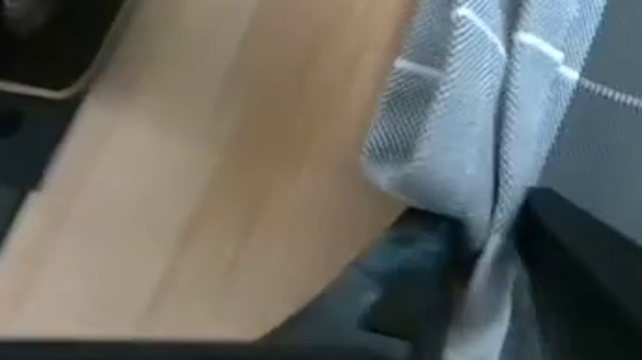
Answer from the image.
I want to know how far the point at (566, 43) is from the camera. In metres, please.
0.096 metres

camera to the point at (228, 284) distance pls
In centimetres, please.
10.9 centimetres

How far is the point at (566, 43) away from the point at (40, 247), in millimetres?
94 millimetres

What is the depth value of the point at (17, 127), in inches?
4.2 inches

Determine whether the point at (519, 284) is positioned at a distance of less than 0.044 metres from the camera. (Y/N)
N

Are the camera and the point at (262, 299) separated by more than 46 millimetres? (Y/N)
Y

